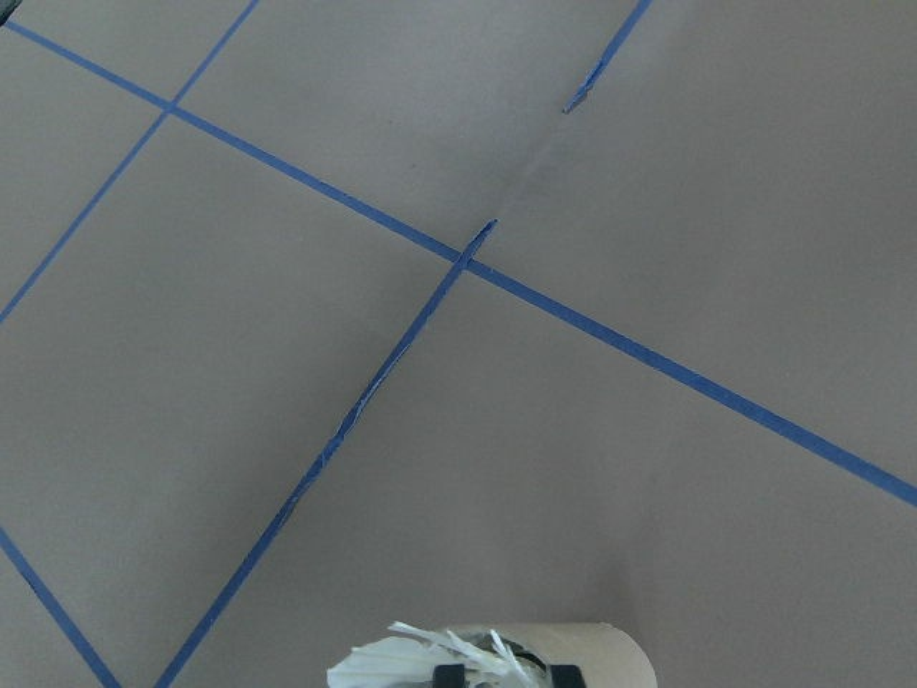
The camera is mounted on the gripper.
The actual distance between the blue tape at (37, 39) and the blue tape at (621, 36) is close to 28.4 in.
